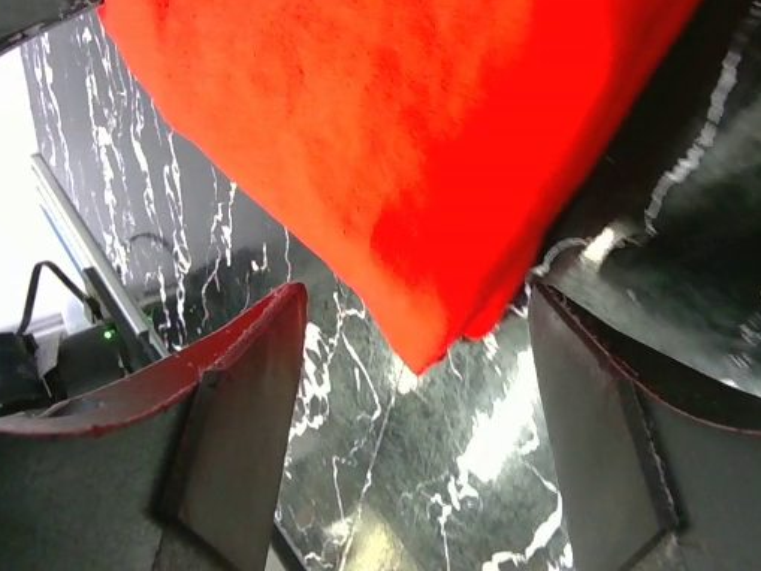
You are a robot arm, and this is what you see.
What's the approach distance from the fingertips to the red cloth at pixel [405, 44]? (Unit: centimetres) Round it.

4 cm.

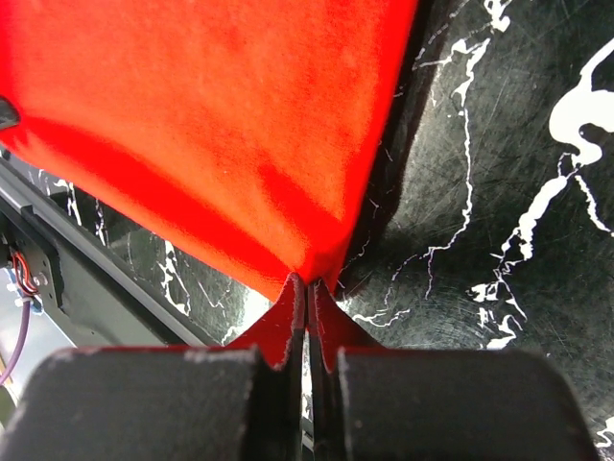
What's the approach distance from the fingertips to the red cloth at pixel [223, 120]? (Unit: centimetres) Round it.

6 cm.

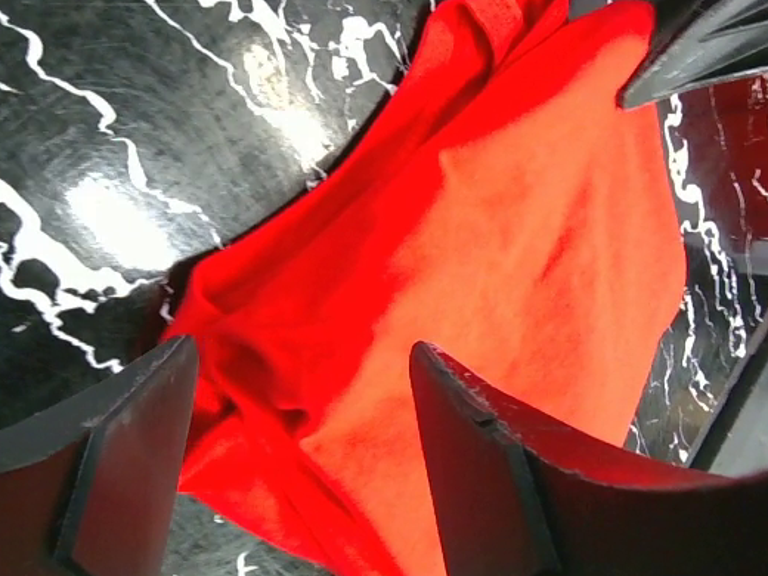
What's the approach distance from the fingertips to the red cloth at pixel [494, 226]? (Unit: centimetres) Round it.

7 cm.

